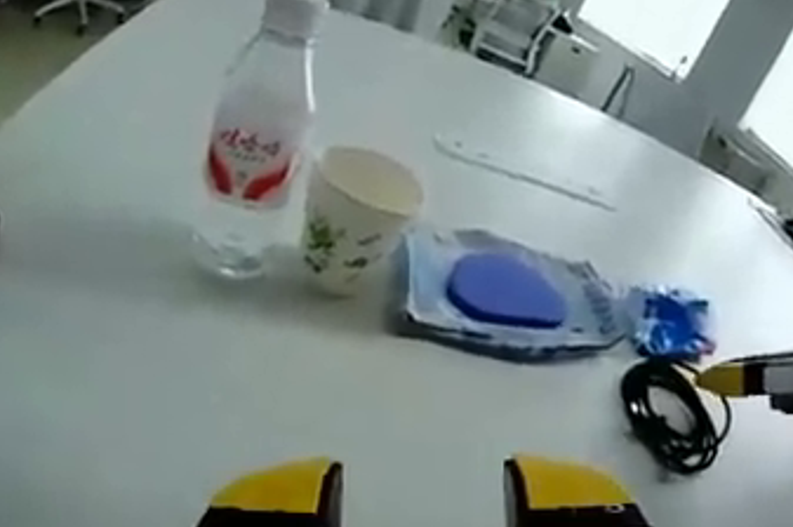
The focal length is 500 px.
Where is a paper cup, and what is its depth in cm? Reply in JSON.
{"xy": [344, 224], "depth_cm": 28.6}
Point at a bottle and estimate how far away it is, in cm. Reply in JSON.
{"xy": [264, 107], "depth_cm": 23.2}
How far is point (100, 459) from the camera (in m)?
0.173
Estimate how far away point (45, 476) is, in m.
0.152
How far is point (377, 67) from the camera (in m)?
0.761
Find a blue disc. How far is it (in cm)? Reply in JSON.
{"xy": [490, 285], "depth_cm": 38.0}
